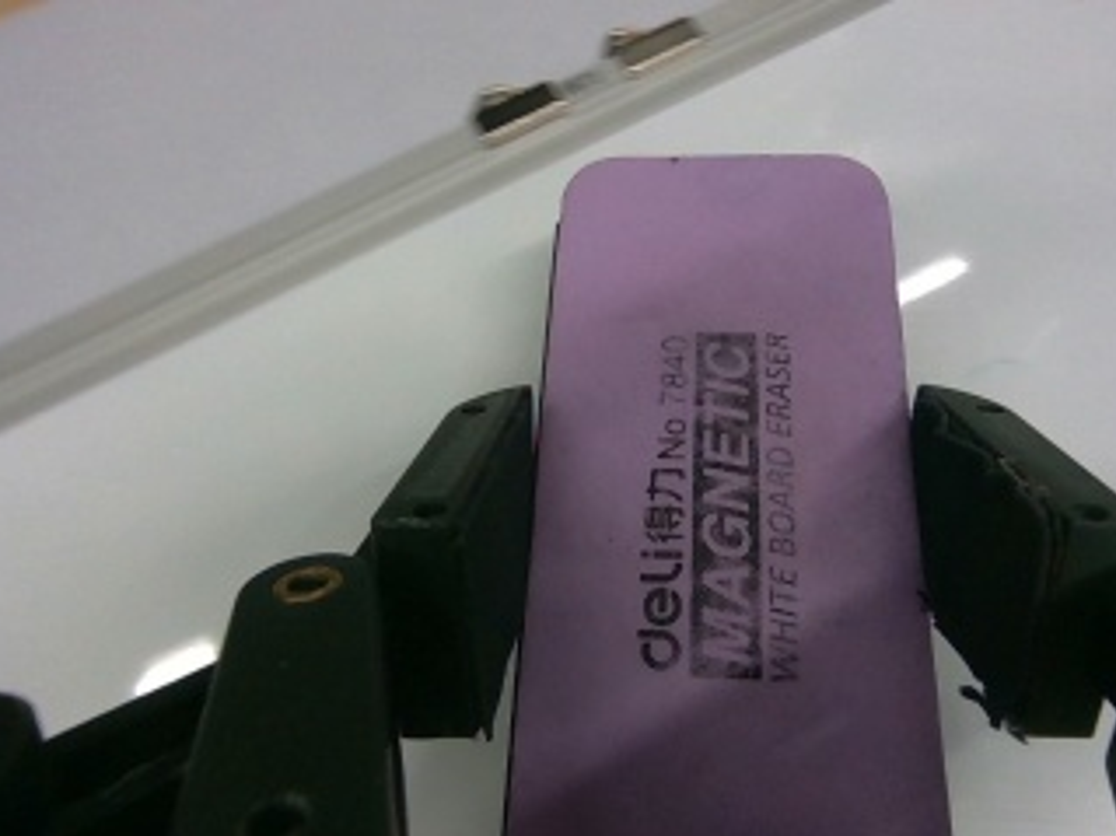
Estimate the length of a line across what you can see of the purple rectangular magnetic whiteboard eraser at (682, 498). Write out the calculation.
True size ≈ 4.3 cm
Edge pixels: (537, 498), (911, 498)
Size in pixels = 911 − 537 = 374 px
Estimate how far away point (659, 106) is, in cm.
15.9
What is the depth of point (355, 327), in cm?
14.5
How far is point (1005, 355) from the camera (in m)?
0.13
